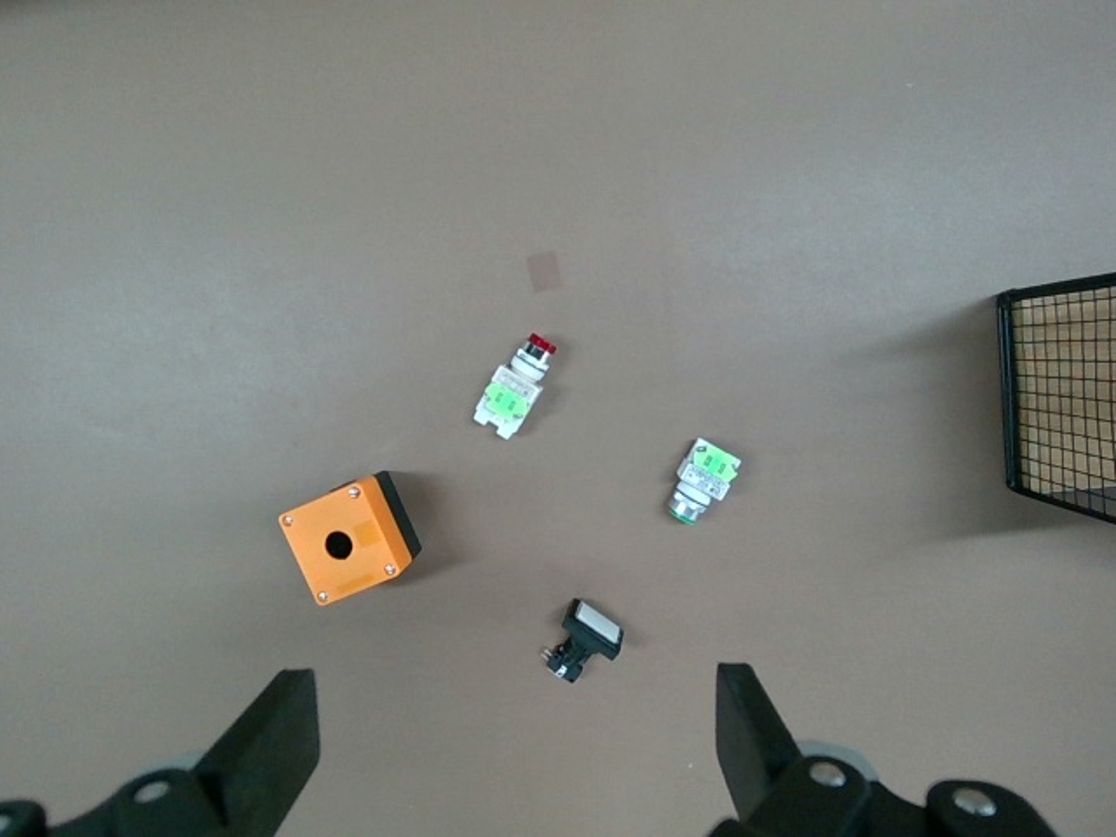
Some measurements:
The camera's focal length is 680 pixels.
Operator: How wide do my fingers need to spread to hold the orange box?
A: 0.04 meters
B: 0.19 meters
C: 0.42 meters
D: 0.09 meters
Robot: D
